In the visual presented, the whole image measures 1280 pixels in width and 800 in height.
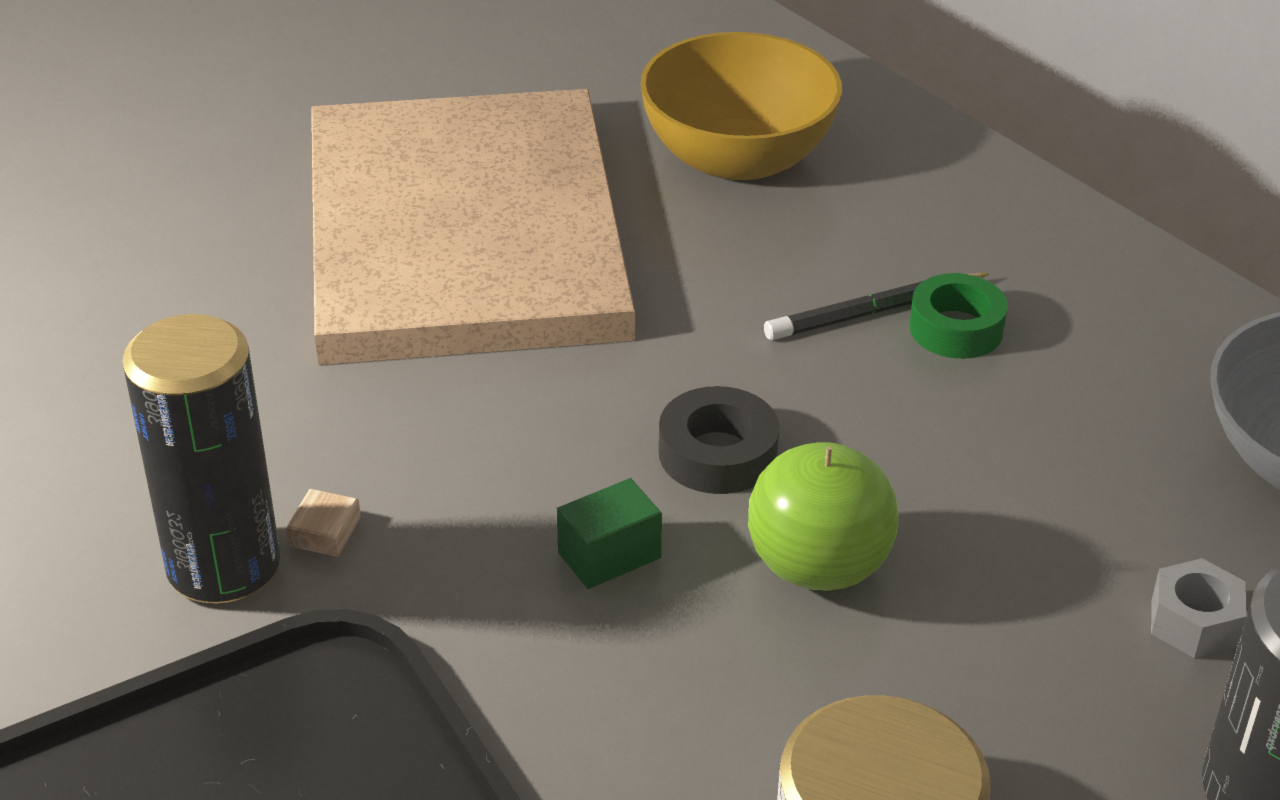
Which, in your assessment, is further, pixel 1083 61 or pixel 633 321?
pixel 1083 61

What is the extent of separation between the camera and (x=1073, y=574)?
3.111ft

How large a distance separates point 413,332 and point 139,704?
26.3 cm

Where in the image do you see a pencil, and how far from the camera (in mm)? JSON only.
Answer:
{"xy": [842, 311], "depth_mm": 1086}

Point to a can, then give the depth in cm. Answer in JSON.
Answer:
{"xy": [203, 456], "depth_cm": 86.7}

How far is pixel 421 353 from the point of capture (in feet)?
3.493

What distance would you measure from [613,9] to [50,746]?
677 mm

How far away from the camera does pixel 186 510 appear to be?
2.910 feet

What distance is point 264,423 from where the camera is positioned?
3.366ft

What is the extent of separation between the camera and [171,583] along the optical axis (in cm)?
93.1

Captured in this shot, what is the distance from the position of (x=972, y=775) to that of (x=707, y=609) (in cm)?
16.5

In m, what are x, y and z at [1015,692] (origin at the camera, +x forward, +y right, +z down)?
(0.892, 0.166, 0.129)

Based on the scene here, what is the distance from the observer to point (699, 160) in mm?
1163

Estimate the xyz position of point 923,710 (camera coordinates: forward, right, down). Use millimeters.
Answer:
(838, 118, 129)

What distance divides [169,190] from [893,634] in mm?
525

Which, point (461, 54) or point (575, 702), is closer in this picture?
point (575, 702)

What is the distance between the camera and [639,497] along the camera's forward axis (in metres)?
0.941

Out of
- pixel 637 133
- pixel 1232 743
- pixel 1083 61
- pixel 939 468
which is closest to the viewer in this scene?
pixel 1232 743

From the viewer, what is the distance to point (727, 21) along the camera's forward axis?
133.6 cm
